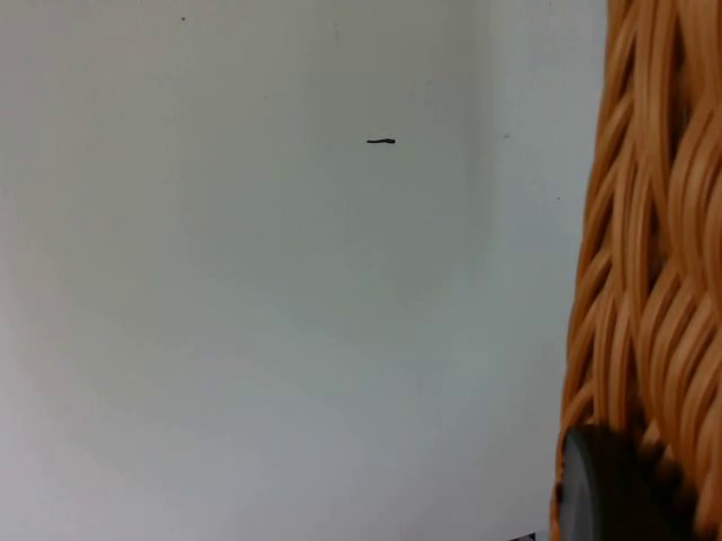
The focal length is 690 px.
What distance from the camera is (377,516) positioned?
374 mm

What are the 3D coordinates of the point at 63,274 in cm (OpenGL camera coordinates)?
(-12.3, 0.4, -28.5)

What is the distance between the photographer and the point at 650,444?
0.118 meters

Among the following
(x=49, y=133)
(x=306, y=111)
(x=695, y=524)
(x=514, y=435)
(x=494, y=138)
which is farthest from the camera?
(x=514, y=435)

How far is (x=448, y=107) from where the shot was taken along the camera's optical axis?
13.10 inches

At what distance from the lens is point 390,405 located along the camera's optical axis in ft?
1.181

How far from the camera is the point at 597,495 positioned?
0.111 meters

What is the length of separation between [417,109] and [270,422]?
166 millimetres

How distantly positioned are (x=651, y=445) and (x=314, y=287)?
8.82 inches

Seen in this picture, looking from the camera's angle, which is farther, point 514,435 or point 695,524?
point 514,435

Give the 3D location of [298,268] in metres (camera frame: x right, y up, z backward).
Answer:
(-0.031, 0.007, -0.323)

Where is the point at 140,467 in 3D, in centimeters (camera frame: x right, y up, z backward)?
(-10.2, -8.4, -31.7)

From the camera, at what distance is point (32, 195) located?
27.4 cm

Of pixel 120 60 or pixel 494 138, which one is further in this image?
pixel 494 138

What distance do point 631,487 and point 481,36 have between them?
26.3cm

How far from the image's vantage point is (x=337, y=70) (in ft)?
1.010

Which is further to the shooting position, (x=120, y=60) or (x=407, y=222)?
(x=407, y=222)

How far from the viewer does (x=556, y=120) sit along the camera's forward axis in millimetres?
357

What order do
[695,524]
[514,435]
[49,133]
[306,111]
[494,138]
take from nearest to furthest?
[695,524] → [49,133] → [306,111] → [494,138] → [514,435]

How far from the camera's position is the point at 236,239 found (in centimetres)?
30.8

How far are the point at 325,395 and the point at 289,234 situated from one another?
0.084m

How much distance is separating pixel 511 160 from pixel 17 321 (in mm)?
239

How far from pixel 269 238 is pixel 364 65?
0.089 metres
